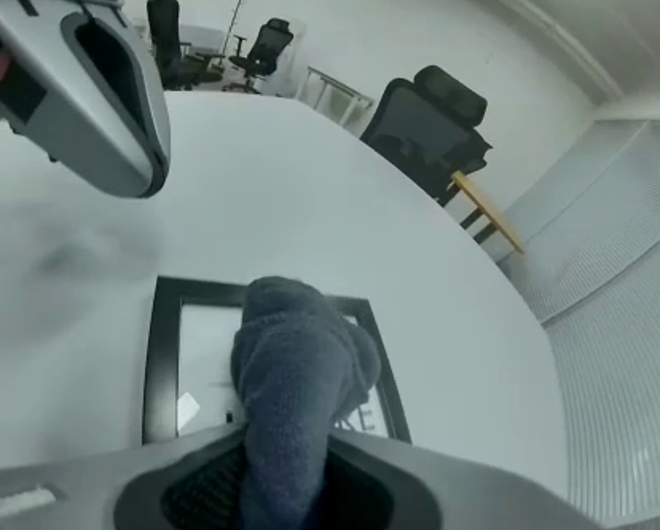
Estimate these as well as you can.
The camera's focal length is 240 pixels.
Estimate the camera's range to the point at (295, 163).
Around 332 millimetres.

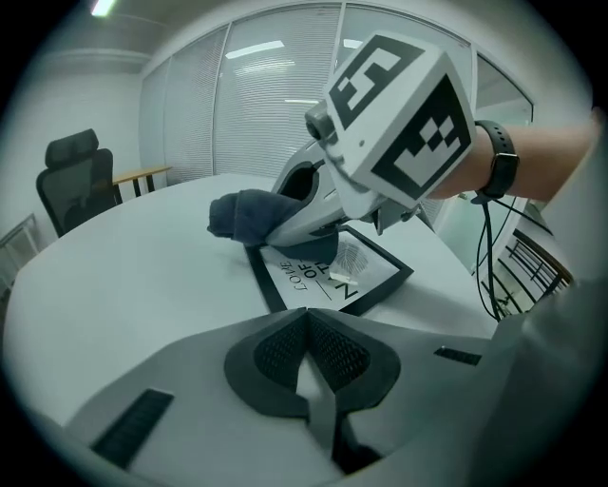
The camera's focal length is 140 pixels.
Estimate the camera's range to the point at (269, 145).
Around 1115 millimetres.

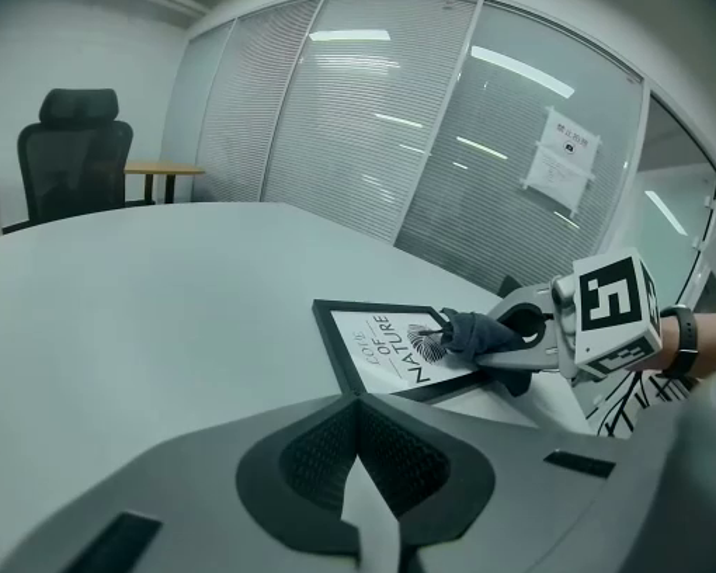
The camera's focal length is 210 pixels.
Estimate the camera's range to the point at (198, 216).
Around 428 millimetres.

